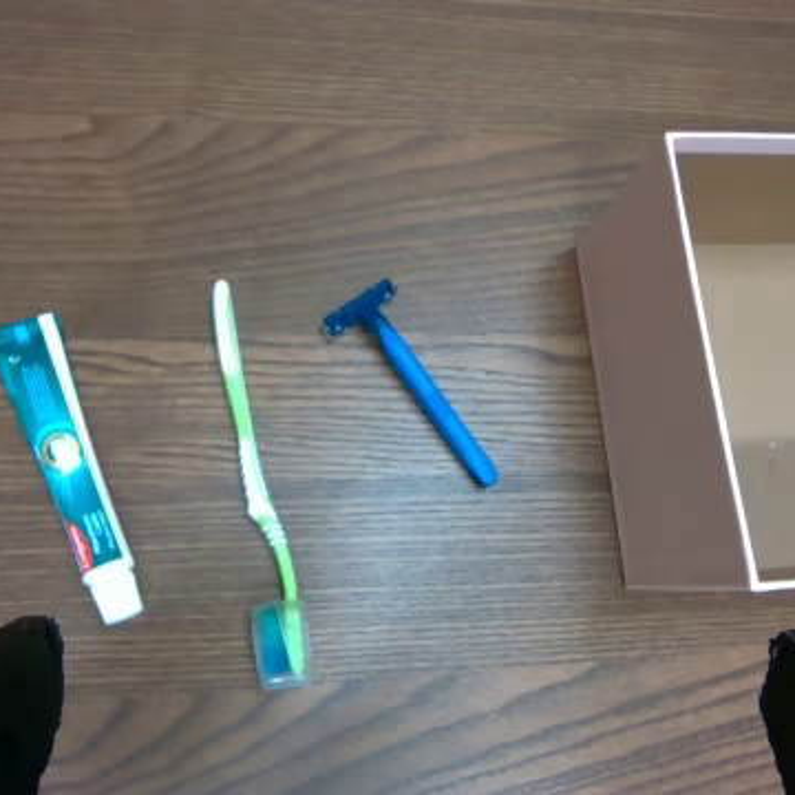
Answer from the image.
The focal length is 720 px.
If the arm jogs its gripper a bit to the left in the camera image, does that move it away from or toward the toothpaste tube? toward
Sorting the image centre and the toothpaste tube by x descending, which comes first, the object or the centre? the centre
